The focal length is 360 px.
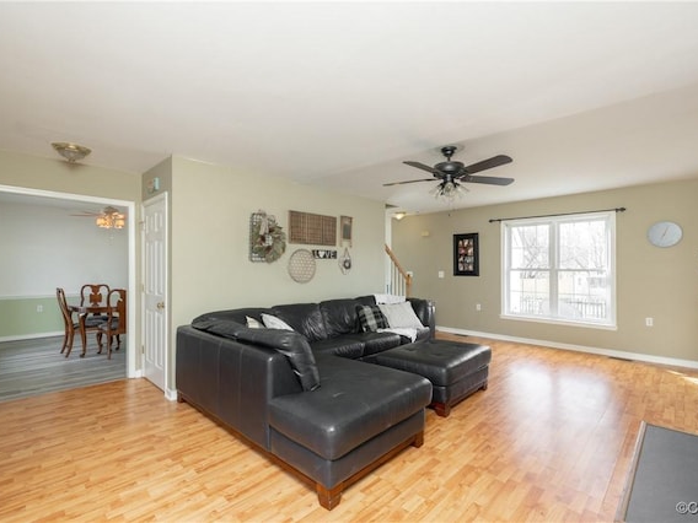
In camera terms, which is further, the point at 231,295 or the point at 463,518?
the point at 231,295

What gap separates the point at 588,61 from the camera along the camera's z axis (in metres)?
1.83

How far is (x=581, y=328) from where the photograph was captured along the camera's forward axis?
525 centimetres

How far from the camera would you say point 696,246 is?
4.35 m

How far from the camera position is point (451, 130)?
9.17ft

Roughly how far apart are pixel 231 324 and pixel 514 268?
501cm

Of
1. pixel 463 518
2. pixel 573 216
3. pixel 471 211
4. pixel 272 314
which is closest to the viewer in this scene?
pixel 463 518

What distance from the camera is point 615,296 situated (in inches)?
196

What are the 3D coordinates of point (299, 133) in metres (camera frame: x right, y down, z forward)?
(-0.40, -1.05, 2.93)

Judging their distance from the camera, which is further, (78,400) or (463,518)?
(78,400)

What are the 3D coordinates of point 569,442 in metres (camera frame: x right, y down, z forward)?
(1.61, 1.32, 2.54)

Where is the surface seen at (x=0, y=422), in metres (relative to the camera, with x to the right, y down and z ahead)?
(-2.79, 1.30, 2.95)

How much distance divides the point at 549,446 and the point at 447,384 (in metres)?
0.82

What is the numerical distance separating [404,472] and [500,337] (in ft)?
15.0

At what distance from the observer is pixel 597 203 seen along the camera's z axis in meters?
5.07

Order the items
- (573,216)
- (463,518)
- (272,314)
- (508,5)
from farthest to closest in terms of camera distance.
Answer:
1. (573,216)
2. (272,314)
3. (463,518)
4. (508,5)

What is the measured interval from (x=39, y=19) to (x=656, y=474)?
406cm

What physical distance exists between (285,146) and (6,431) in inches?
123

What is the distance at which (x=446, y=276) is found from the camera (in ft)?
22.7

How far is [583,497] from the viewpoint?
1932 millimetres

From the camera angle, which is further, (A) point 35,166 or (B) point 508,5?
(A) point 35,166

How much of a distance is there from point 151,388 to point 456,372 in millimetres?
3091

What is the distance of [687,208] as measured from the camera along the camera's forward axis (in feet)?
14.4
